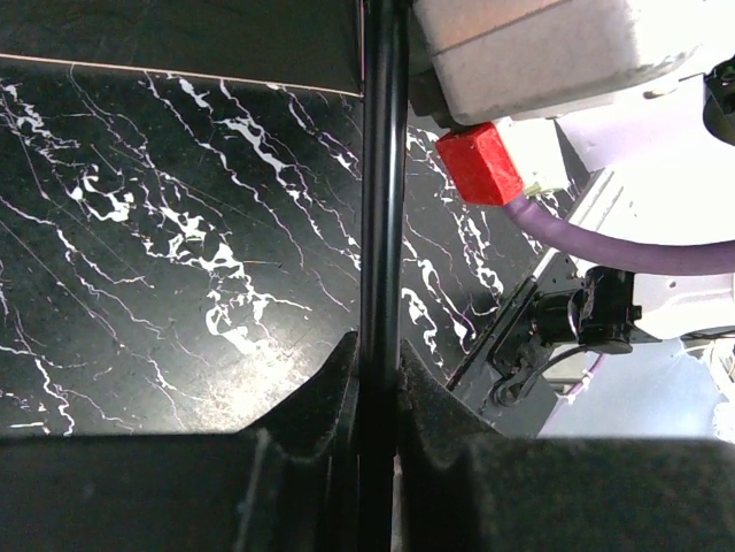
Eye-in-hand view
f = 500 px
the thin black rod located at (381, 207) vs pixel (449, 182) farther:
pixel (449, 182)
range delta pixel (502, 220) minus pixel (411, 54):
0.50m
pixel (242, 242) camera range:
0.42m
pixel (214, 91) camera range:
0.43m
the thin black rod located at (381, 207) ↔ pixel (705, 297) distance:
0.42m
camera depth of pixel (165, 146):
0.40m
